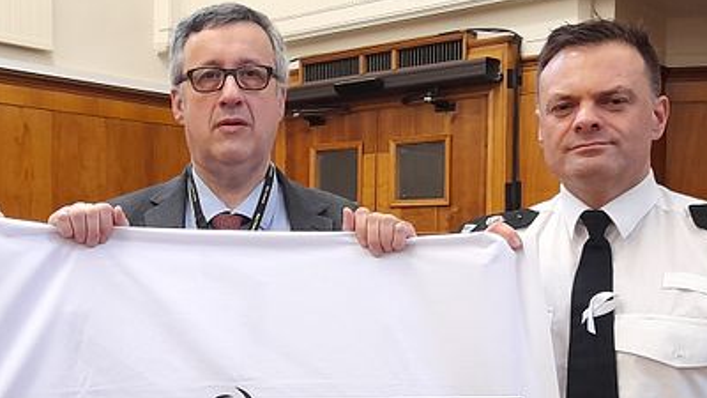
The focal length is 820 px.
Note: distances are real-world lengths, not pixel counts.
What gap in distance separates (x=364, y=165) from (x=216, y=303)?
6.57 m

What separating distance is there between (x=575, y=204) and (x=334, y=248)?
0.48 m

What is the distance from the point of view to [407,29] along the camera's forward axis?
7.62m

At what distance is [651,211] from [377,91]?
6080 mm

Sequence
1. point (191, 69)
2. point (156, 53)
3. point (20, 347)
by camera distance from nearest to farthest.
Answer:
point (20, 347) → point (191, 69) → point (156, 53)

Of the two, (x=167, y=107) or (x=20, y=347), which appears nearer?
(x=20, y=347)

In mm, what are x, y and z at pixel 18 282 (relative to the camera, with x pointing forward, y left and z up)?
(1355, 574, -144)

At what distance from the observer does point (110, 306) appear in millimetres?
1412

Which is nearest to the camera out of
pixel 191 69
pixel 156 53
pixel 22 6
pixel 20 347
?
pixel 20 347

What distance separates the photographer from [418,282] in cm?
151

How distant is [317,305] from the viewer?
1484mm

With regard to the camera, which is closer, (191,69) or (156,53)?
(191,69)

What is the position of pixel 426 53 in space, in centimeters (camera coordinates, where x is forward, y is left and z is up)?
(744, -65, 131)

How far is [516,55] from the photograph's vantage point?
278 inches

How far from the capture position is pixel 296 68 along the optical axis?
27.1 ft

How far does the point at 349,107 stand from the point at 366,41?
66cm

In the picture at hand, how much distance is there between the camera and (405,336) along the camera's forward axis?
149cm

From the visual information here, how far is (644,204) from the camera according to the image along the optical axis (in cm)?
162

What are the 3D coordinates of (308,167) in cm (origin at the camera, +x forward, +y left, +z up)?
(843, 47, 33)

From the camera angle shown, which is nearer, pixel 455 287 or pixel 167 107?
pixel 455 287

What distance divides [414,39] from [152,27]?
9.26ft

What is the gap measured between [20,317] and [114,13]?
715 cm

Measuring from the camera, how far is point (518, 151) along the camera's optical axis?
711 centimetres
